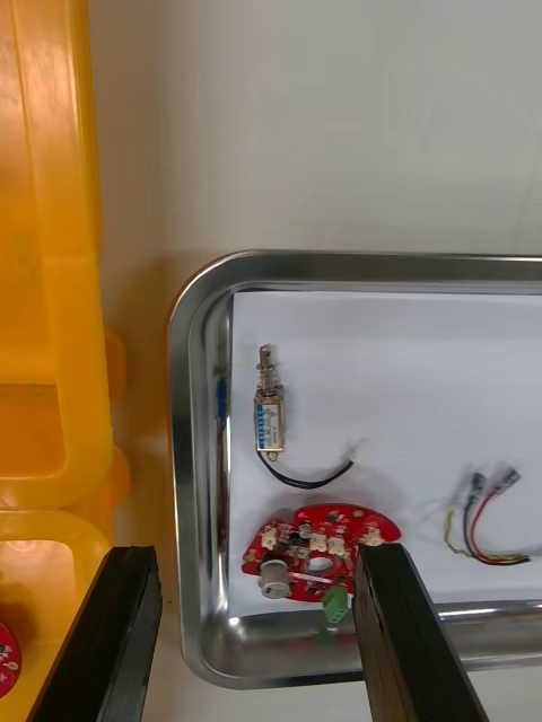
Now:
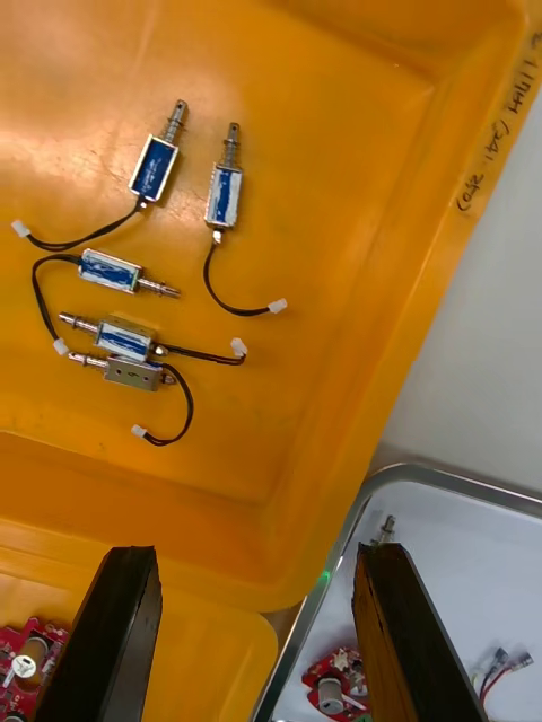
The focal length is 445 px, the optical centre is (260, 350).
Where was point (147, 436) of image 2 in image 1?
out of view
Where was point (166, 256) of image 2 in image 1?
out of view
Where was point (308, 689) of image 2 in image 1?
[254, 578]
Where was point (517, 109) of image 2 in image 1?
out of view
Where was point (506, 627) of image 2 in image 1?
[476, 447]
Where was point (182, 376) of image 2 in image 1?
out of view
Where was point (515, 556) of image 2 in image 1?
[461, 355]
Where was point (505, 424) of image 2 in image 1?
[387, 172]
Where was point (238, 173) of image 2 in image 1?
out of view
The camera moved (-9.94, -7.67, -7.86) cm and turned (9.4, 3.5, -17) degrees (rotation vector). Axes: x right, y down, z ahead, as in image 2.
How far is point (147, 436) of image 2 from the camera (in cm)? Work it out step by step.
Same point in image 1: out of view, so can't triangulate
Depth by eye ≈ 26.2 cm
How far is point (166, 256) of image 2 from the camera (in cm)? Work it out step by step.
Same point in image 1: out of view, so can't triangulate
Depth by eye ≈ 24.5 cm
